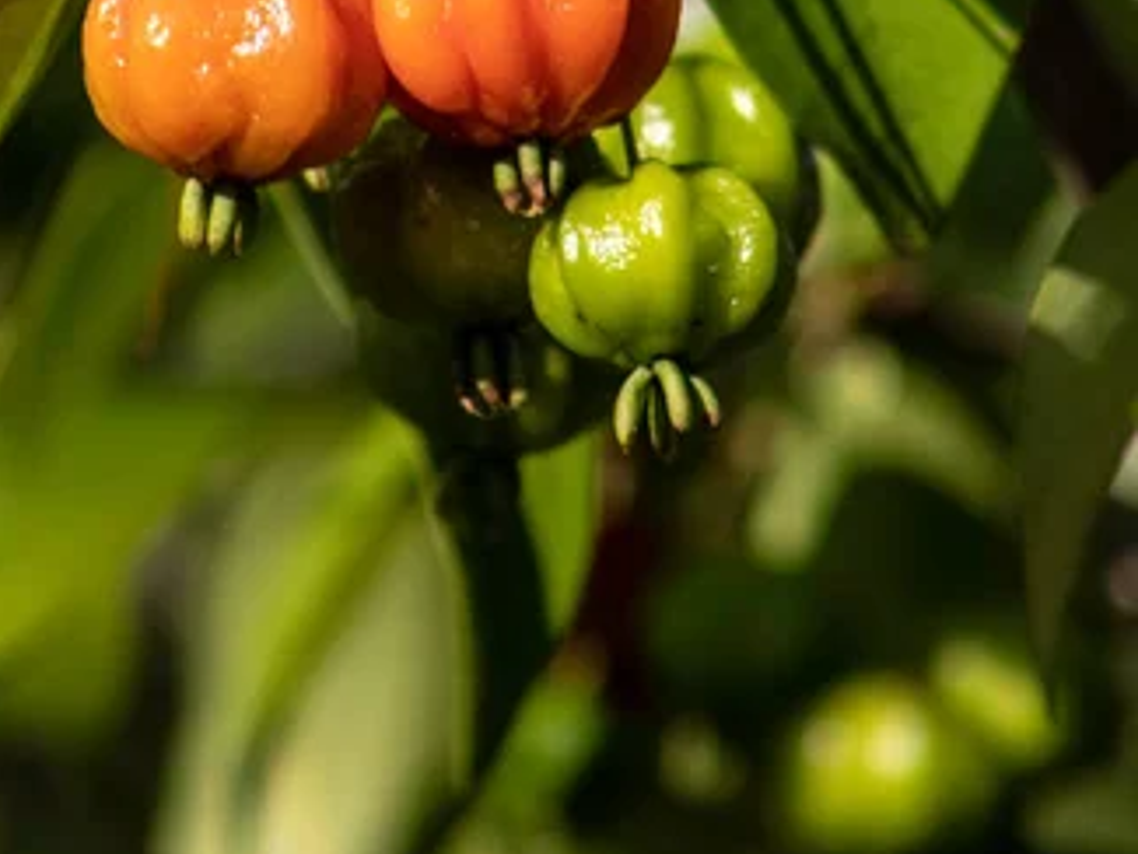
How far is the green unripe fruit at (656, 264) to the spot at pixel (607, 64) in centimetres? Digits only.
1.4

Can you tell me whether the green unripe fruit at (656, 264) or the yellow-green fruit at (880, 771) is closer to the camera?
green unripe fruit

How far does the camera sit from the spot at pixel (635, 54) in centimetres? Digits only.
30.2

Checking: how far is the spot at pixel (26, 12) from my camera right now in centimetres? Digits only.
31.4

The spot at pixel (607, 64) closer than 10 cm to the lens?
no

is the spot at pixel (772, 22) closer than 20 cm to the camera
no

